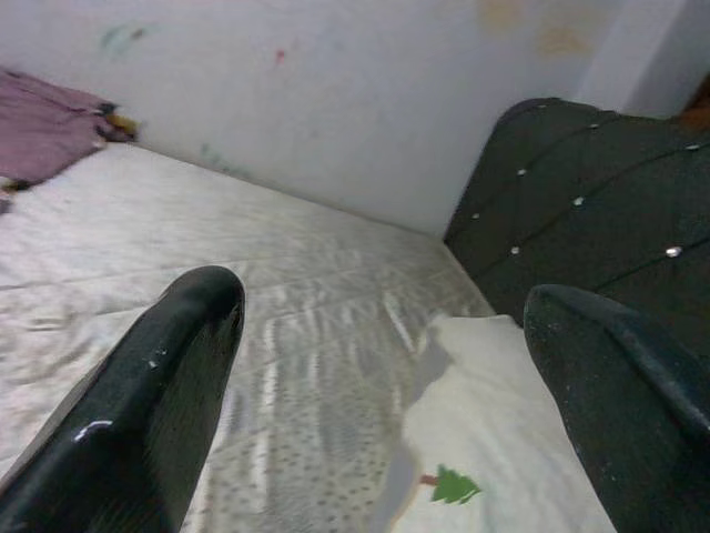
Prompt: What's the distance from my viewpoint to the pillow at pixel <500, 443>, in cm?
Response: About 46.4 centimeters from the camera.

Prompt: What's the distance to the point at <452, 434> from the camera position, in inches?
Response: Approximately 18.9 inches.

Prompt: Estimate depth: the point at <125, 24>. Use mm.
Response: Its depth is about 1203 millimeters.

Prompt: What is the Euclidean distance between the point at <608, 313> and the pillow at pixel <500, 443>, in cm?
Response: I'd say 43.5 centimeters.

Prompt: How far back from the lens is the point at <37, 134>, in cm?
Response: Approximately 105.4 centimeters.

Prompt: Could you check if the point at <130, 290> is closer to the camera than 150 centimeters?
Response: yes

